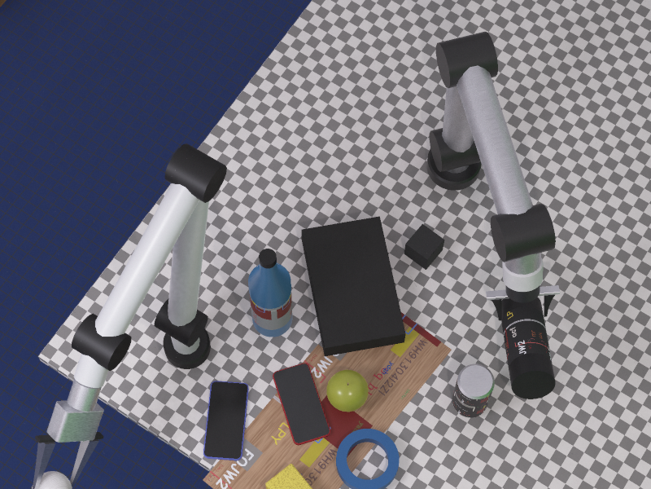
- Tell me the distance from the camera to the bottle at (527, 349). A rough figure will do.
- about 256 cm
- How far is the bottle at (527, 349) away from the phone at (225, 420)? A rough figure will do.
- about 57 cm
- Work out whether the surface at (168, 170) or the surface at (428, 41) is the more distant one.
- the surface at (428, 41)
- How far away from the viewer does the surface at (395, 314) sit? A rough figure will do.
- about 274 cm
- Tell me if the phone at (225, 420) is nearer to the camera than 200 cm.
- no
